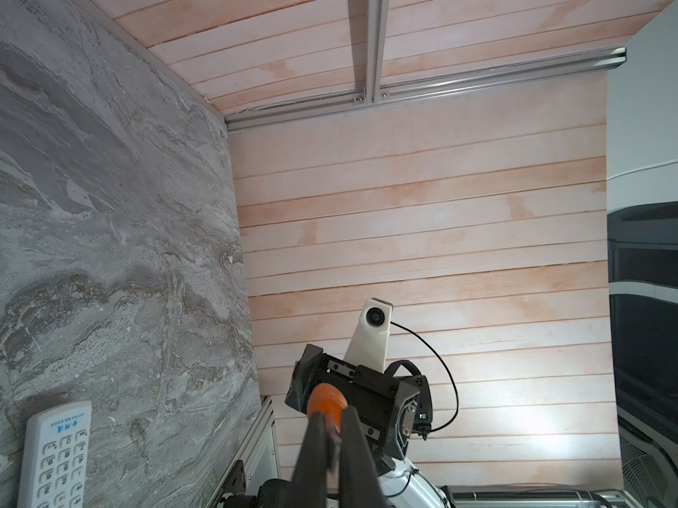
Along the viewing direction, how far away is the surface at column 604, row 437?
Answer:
29.6 inches
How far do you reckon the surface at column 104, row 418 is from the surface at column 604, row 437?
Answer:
43.2 inches
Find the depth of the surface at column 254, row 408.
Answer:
27.9 inches
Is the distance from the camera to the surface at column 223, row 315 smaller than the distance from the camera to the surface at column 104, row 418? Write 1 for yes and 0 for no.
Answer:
0
